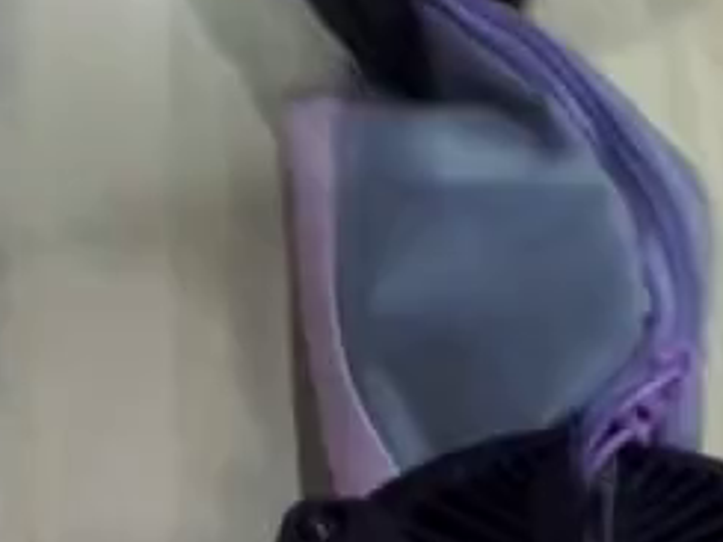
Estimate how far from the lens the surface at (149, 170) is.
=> about 37.8 cm
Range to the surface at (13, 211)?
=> about 36.6 cm
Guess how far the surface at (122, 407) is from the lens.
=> about 34.4 cm
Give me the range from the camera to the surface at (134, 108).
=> about 38.7 cm
